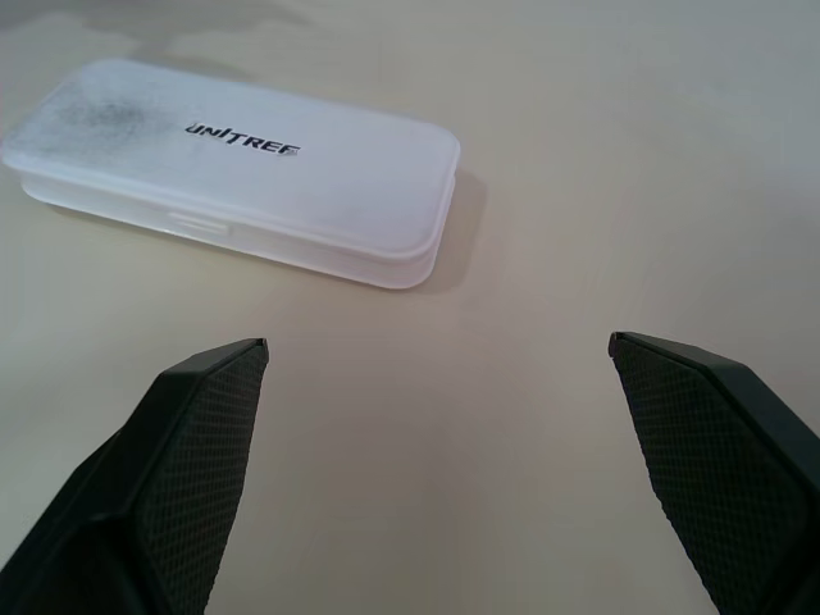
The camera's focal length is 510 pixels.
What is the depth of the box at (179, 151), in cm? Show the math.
Actual span: about 17.0 cm
Endpoints: (29, 115), (446, 215)
Span in pixels = sqrt((446 - 29)^2 + (215 - 115)^2) = 429 px
Depth = focal length * actual span / span in pixels = 510 * 17.0 / 429 = 20.2 cm
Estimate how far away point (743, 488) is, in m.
0.063
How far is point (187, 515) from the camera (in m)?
0.064
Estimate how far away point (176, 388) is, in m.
0.070
